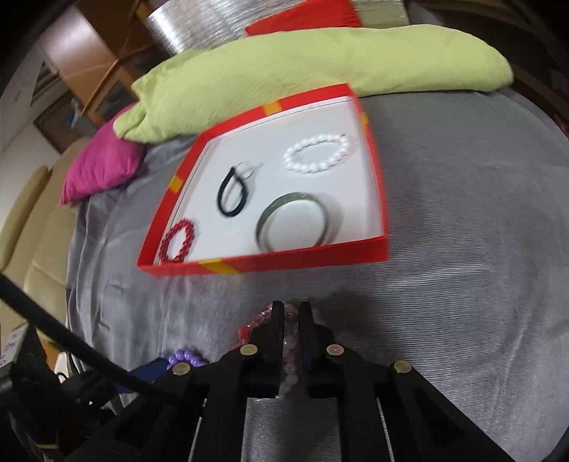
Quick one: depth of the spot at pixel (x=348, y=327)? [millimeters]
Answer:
That's 128mm.
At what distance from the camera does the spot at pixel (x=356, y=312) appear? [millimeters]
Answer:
Around 130mm.
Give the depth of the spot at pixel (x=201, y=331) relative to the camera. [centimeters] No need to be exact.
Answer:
17cm, roughly.
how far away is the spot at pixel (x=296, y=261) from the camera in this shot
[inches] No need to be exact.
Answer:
It's about 6in away.
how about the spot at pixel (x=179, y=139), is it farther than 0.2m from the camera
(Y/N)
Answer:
Y
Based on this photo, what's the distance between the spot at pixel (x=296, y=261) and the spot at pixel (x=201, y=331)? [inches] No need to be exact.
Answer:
The distance is about 4in.
